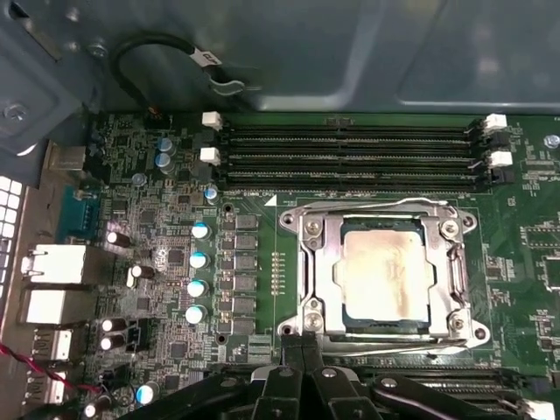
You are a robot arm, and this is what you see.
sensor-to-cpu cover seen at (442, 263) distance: 17.0 centimeters
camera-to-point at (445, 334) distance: 16.2 centimeters
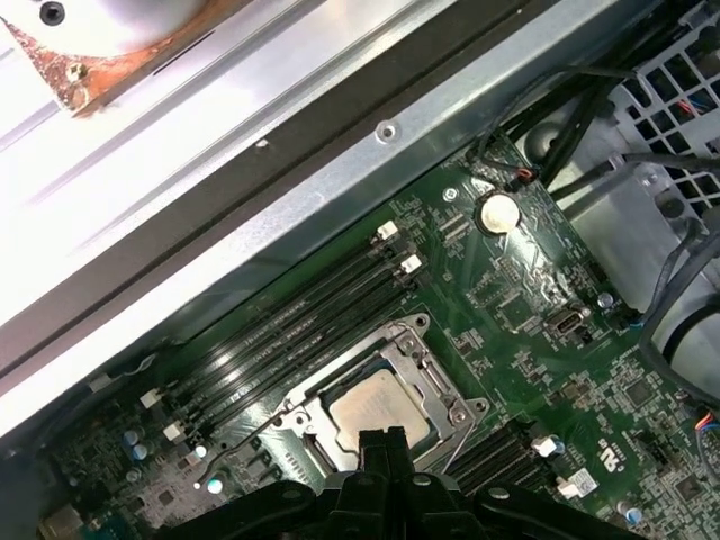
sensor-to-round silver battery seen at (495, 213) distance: 23.4 centimeters
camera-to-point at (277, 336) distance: 23.8 centimeters
